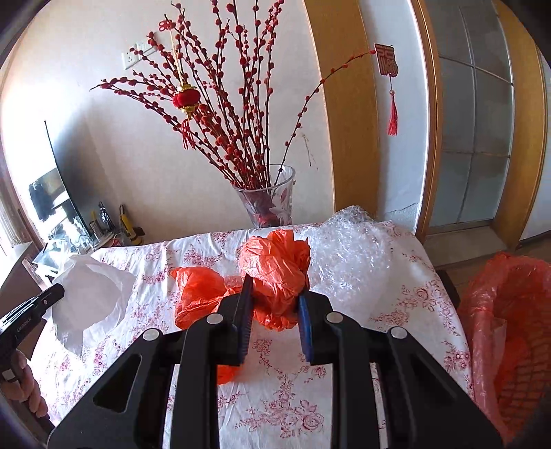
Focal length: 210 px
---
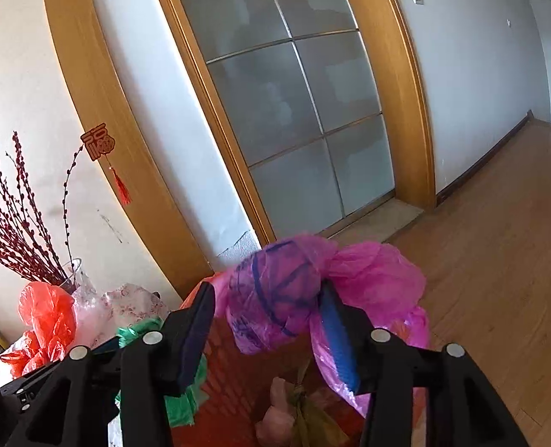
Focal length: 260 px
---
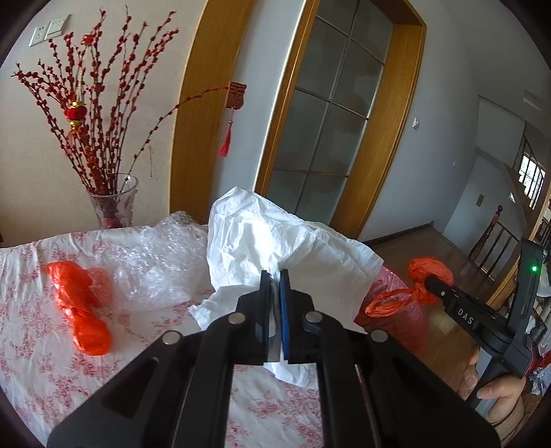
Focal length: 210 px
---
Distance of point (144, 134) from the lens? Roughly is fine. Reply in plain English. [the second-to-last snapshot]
The camera sees point (144, 134) at a depth of 68 centimeters.

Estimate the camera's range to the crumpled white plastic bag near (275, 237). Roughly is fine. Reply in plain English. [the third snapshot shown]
The crumpled white plastic bag near (275, 237) has a depth from the camera of 13 centimeters.

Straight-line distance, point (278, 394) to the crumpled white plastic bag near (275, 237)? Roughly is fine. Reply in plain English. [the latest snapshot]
The real-world distance between point (278, 394) and the crumpled white plastic bag near (275, 237) is approximately 18 centimeters.

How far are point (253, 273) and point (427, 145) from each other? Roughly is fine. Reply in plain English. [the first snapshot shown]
The 3D distance between point (253, 273) and point (427, 145) comes to 75 centimeters.

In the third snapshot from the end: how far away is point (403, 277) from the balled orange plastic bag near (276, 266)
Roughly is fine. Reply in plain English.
The Euclidean distance from the balled orange plastic bag near (276, 266) to point (403, 277) measures 19 centimeters.

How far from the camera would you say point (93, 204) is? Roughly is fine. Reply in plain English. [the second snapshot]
The camera is separated from point (93, 204) by 69 centimeters.

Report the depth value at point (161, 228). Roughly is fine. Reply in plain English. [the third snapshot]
The distance between the lens and point (161, 228) is 29 centimeters.

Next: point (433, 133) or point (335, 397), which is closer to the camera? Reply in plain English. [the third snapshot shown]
Of the two, point (433, 133) and point (335, 397), the one nearest the camera is point (335, 397).

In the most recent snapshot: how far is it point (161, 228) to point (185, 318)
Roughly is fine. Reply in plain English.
The real-world distance between point (161, 228) and point (185, 318) is approximately 14 centimeters.

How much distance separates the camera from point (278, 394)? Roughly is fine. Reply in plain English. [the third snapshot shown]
Seen from the camera, point (278, 394) lies at a depth of 18 centimeters.

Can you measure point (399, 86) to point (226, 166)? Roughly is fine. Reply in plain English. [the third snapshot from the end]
A string stretched from point (399, 86) to point (226, 166) would measure 57 centimeters.

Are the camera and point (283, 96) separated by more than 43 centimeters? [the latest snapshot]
yes

